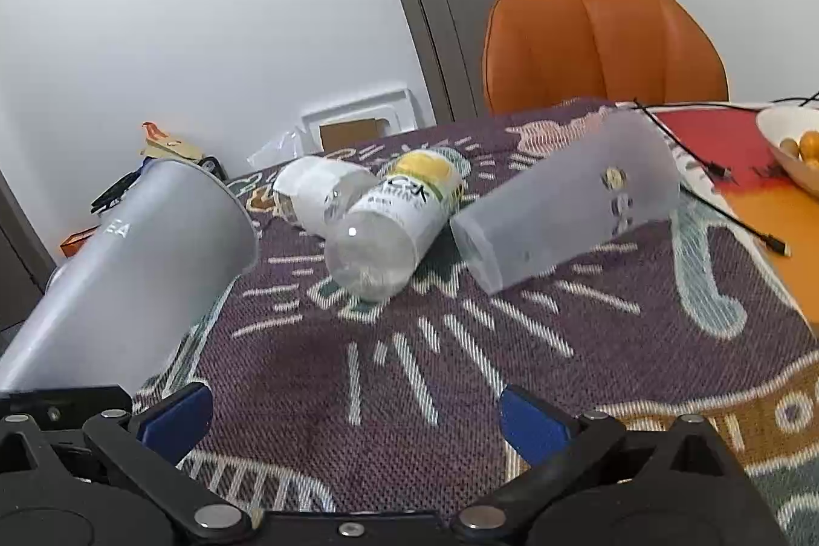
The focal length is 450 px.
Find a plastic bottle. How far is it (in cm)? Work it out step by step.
Position in the image: (377, 243)
Opposite edges: (370, 190), (427, 249)
Span in the image = √((427 − 370)² + (249 − 190)²) = 82 px
True span ≈ 5.7 cm
Distance from the camera = focal length × true span ÷ span in the image = 450 × 5.7 ÷ 82 = 31.3 cm
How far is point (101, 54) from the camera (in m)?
1.720
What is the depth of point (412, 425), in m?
0.223
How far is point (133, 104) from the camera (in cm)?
186.5
